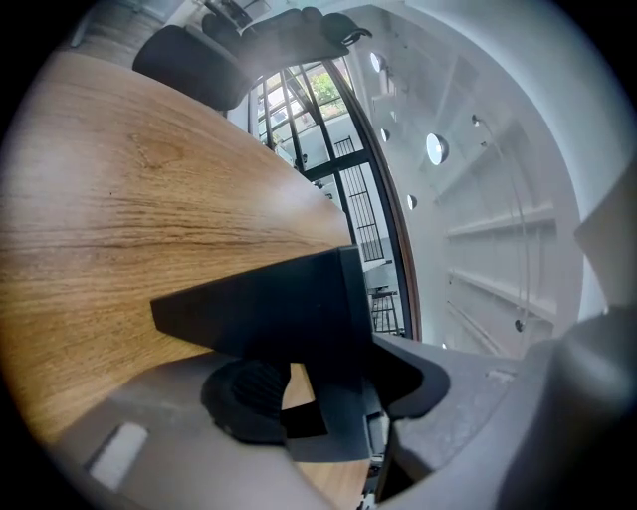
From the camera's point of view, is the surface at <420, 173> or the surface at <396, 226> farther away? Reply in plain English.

Comparing how far the surface at <396, 226> and the surface at <420, 173> are from the camera, the farther is the surface at <420, 173>.

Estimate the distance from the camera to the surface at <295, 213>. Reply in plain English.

The camera's distance to the surface at <295, 213> comes out to 24.4 cm.

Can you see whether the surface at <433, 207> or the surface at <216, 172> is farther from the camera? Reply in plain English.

Depth comparison of the surface at <433, 207> and the surface at <216, 172>: the farther is the surface at <433, 207>.

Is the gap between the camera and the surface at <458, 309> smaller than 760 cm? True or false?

true

